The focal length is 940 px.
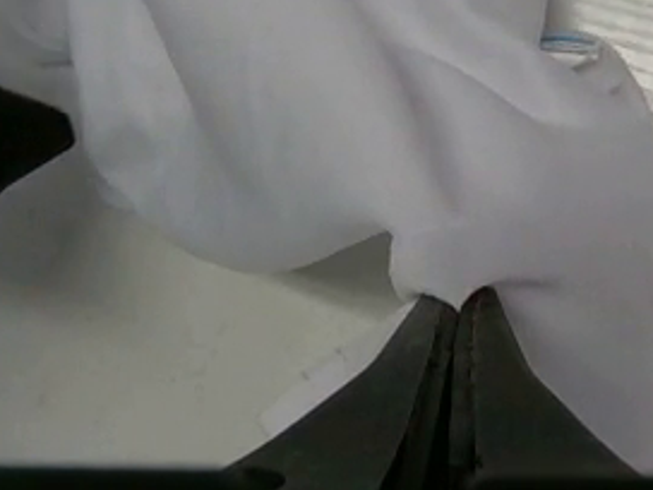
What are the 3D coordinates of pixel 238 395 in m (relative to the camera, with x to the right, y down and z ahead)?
(-0.030, 0.054, 0.358)

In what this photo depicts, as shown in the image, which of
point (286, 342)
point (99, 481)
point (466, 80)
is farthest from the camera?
point (286, 342)

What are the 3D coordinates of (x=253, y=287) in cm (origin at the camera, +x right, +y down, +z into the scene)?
(-2.5, 1.5, 35.4)

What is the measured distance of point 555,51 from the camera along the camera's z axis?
0.298 meters

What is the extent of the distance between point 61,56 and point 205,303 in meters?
0.113

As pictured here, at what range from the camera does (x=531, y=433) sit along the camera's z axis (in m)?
0.086

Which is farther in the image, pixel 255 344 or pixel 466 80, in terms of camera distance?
pixel 255 344

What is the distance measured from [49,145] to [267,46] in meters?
0.125

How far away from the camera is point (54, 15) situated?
369mm

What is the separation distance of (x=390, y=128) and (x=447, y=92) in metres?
0.020

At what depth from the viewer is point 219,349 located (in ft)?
1.183

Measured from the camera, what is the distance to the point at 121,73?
0.263 meters

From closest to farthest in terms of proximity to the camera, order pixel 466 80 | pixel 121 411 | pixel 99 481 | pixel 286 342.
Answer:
pixel 99 481 < pixel 466 80 < pixel 286 342 < pixel 121 411

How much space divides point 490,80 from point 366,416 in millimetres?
148

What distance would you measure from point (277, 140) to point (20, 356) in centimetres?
21.6

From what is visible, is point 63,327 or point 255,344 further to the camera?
point 63,327

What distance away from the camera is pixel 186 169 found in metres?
0.252

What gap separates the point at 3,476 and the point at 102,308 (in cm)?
35.2

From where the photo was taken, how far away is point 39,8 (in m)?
0.375

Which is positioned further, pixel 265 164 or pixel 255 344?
pixel 255 344

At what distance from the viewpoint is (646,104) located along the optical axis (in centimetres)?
29.2

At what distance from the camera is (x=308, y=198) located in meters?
0.214

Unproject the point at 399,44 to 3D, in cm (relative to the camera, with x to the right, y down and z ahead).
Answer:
(1.8, -5.0, 23.2)
